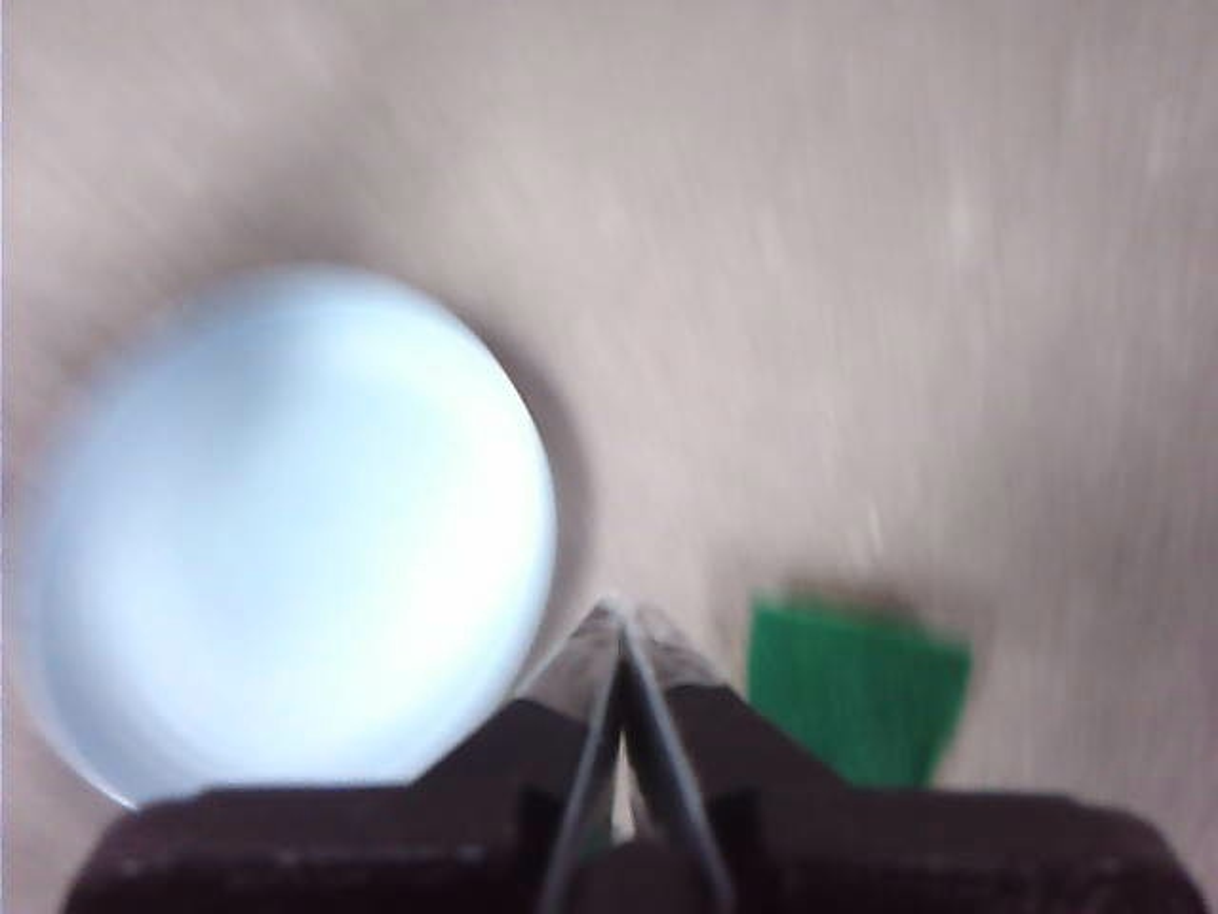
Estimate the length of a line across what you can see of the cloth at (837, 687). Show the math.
Actual size ≈ 6.5 cm
Edges: (746, 673), (964, 707)
Size in pixels = √((964 − 746)² + (707 − 673)²) = 221 px
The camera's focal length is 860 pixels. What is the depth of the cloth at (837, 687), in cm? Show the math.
Distance from the camera = focal length × actual size ÷ size in pixels = 860 × 6.5 ÷ 221 = 25.3 cm
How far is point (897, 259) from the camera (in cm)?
34.6
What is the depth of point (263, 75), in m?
0.427
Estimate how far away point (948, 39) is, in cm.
38.0
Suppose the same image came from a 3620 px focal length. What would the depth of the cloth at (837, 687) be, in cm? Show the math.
Distance from the camera = focal length × actual size ÷ size in pixels = 3620 × 6.5 ÷ 221 = 106.5 cm
